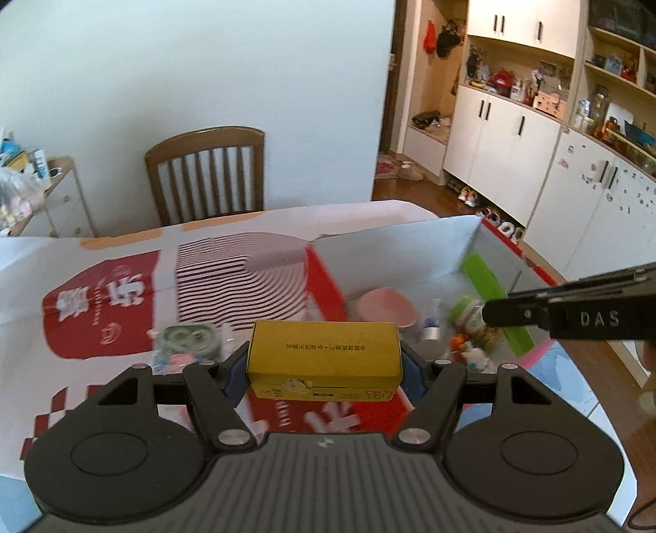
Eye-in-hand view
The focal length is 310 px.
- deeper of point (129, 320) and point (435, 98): point (435, 98)
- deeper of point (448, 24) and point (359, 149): point (448, 24)
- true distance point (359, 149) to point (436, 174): 1.60 m
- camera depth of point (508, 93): 1.81 m
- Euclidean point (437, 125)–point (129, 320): 2.91 m
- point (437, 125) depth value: 2.50 m
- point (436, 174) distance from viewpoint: 2.56 m
